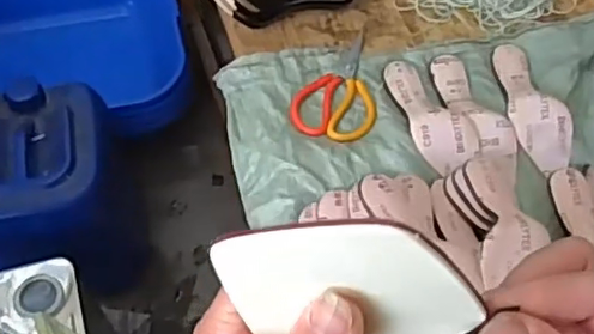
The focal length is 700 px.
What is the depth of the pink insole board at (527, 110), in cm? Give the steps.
Endpoints: (511, 44), (561, 170)
Actual size ≈ 18.1 cm
Size in the image = √((561 − 511)² + (170 − 44)²) = 136 px
Depth = focal length × actual size ÷ size in the image = 700 × 18.1 ÷ 136 = 93.2 cm
